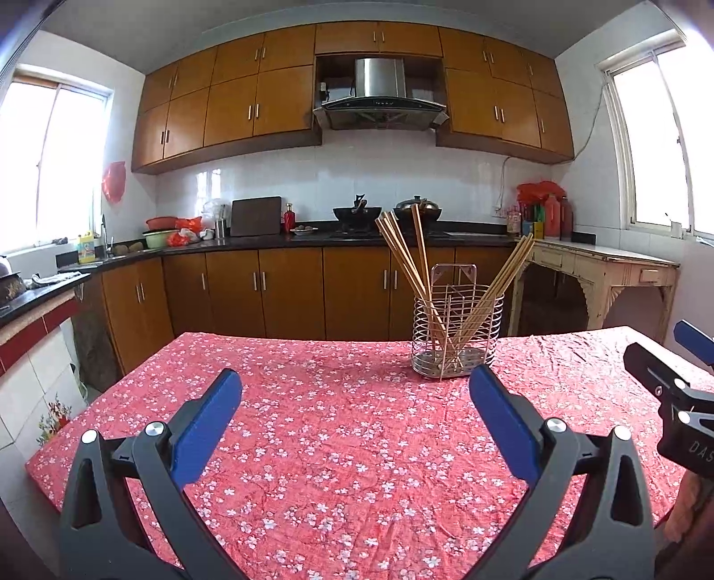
Which is further off, the spot at <545, 363> or the spot at <539, 321>?
A) the spot at <539, 321>
B) the spot at <545, 363>

A)

So how far is the spot at <517, 99> from the spot at <429, 147>?
A) 0.22 m
B) 0.85 m
C) 1.65 m
D) 0.44 m

B)

Find the real distance, not the image one, between the spot at <539, 321> and the spot at <545, 363>.
A) 1.01 m
B) 0.47 m

A)

What distance separates the spot at <429, 147> from the camera?
A) 1.18 m
B) 1.89 m
C) 3.04 m

B)

Tell me the distance from the viewpoint to the spot at <345, 454>.
A) 0.26 m
B) 2.59 m
C) 1.20 m
D) 0.56 m

A)

depth of the spot at <408, 142>
A) 1.05 m
B) 0.59 m
C) 1.89 m
D) 0.33 m

C)

Along the viewing direction, how far away is the spot at <163, 193>?
A) 2.01 m
B) 3.19 m
C) 5.09 m

A)

The spot at <517, 99> — depth?
A) 0.78 m
B) 1.42 m

B)

